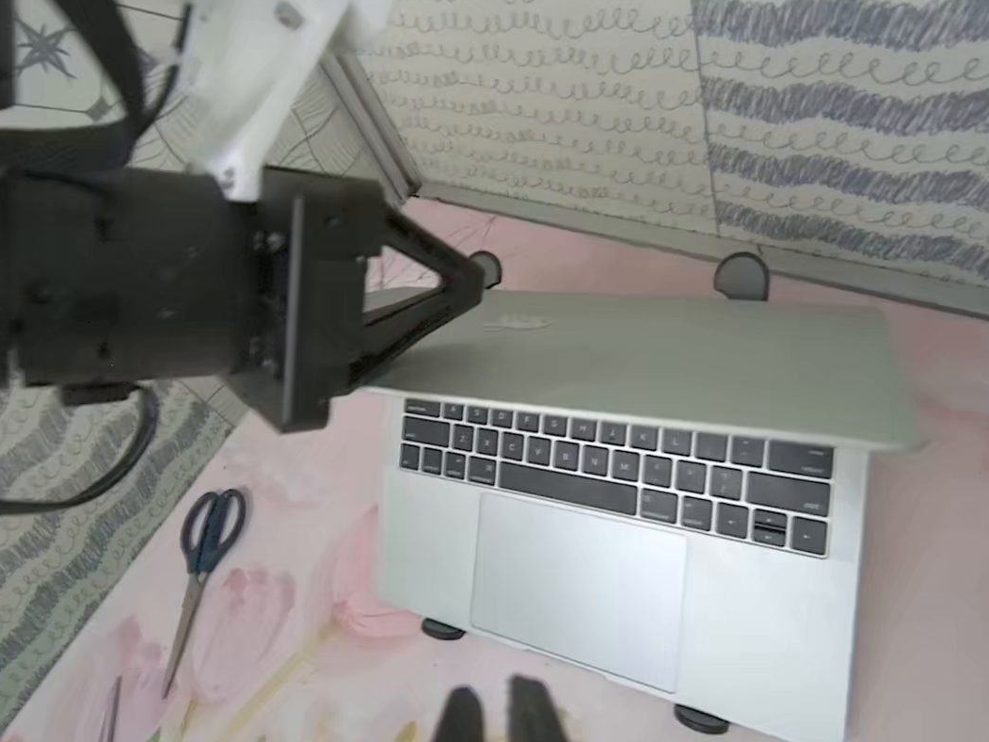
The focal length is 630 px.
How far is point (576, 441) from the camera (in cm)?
39.8
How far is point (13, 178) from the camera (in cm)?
14.6
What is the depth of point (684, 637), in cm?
36.1
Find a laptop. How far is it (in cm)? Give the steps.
Position in the image: (627, 449)
Opposite edges: (390, 415), (864, 535)
Size in the image = √((864 - 390)² + (535 - 415)²) = 489 px
Actual size ≈ 30.3 cm
Distance from the camera = focal length · actual size / size in the image = 630 · 30.3 / 489 = 39.0 cm
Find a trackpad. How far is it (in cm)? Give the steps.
Position in the image: (577, 578)
Opposite edges: (475, 569), (680, 613)
Size in the image = √((680 - 475)² + (613 - 569)²) = 210 px
Actual size ≈ 13.3 cm
Distance from the camera = focal length · actual size / size in the image = 630 · 13.3 / 210 = 39.9 cm
